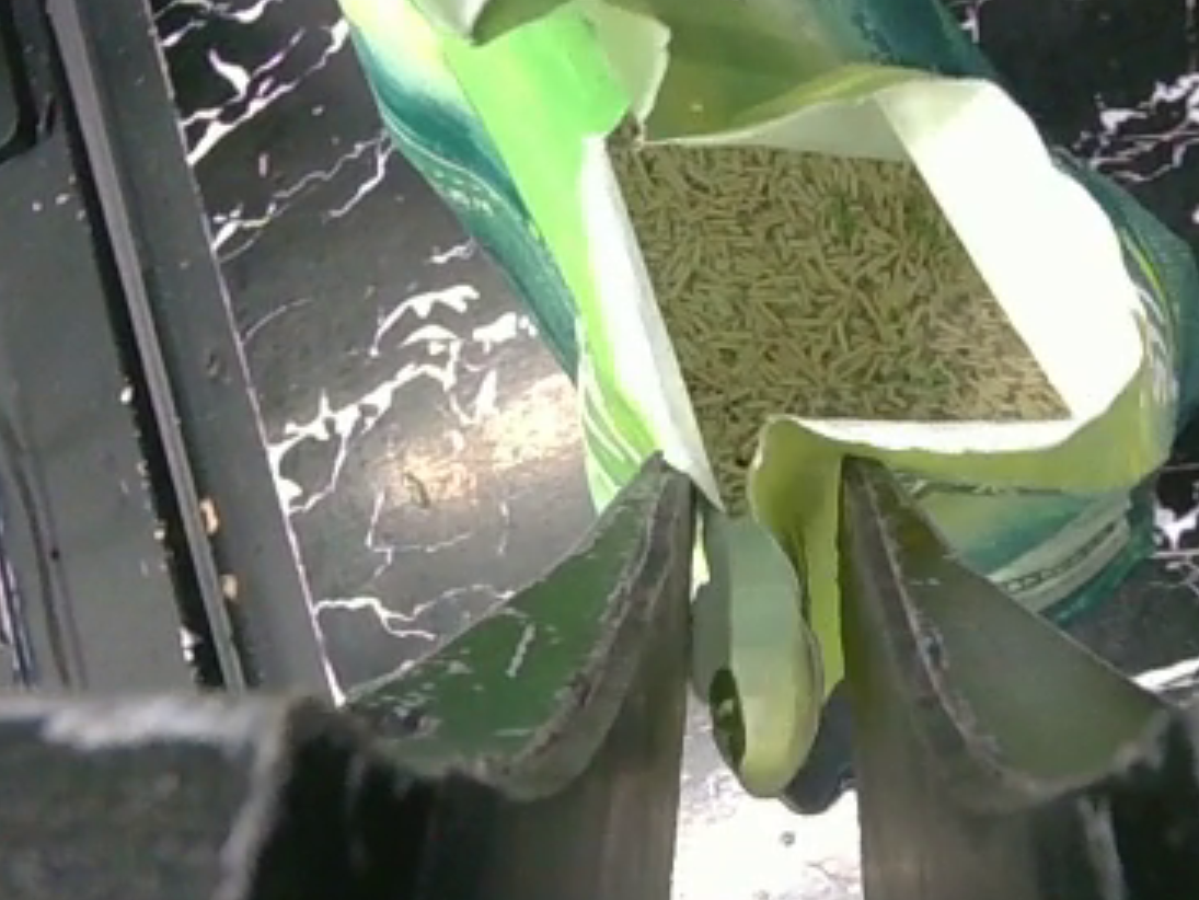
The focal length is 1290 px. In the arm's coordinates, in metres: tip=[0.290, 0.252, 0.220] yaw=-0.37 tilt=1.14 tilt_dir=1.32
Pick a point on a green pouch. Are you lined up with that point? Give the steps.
Green pouch: pixel (760, 192)
Spot straight below the gripper: (769, 496)
Gap right in the image ≈ 0.004 m
Gap up in the image ≈ 0.031 m
Image right, in the arm's axes = (cos(yaw), sin(yaw)) = (cos(-0.37), sin(-0.37)) = (0.932, -0.362)
Image up, in the arm's axes = (-sin(yaw), cos(yaw)) = (0.362, 0.932)
Move = gap right × image right + gap up × image up = 0.004 × (0.932, -0.362) + 0.031 × (0.362, 0.932) = (0.015, 0.027) m
Target = tip + move = (0.290, 0.252) + (0.015, 0.027) = (0.305, 0.279) m
Length of the move = √(0.015² + 0.027²) = 0.031 m
Lined up (within 0.02 m)? 0.031 ≥ 0.02, so no
